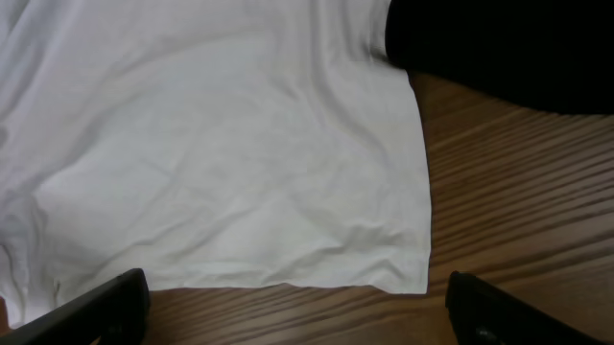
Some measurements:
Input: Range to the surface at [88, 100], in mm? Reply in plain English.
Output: The surface at [88, 100] lies at roughly 348 mm from the camera.
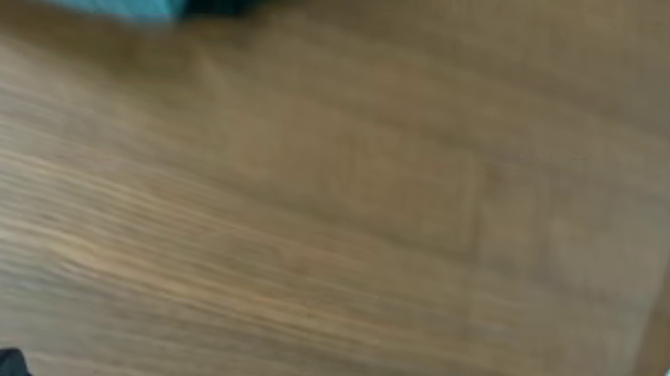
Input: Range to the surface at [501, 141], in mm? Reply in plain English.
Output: The surface at [501, 141] lies at roughly 341 mm from the camera.
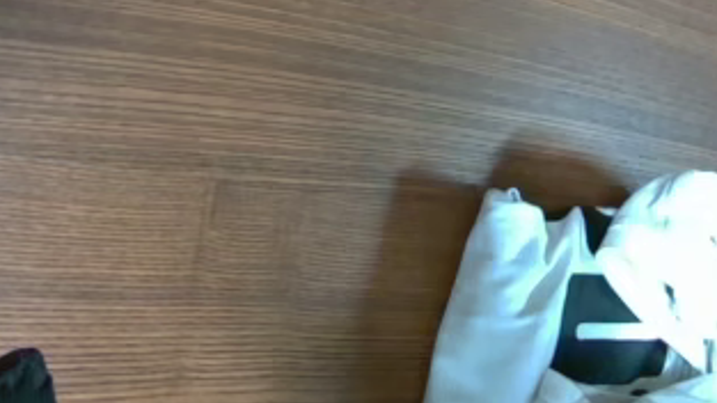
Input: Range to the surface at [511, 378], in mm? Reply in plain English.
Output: The surface at [511, 378] lies at roughly 317 mm from the camera.
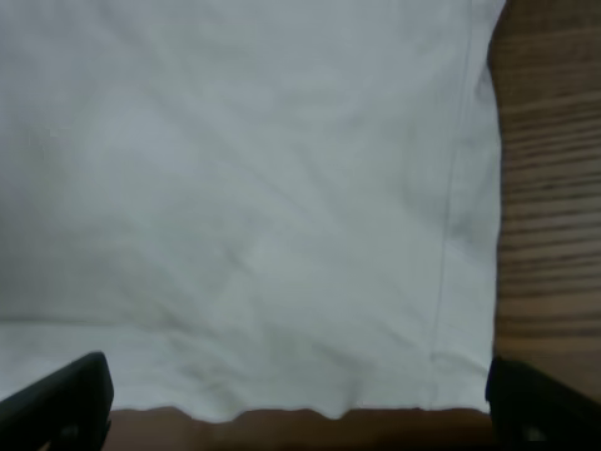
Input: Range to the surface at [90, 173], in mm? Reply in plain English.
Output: The surface at [90, 173] lies at roughly 206 mm from the camera.
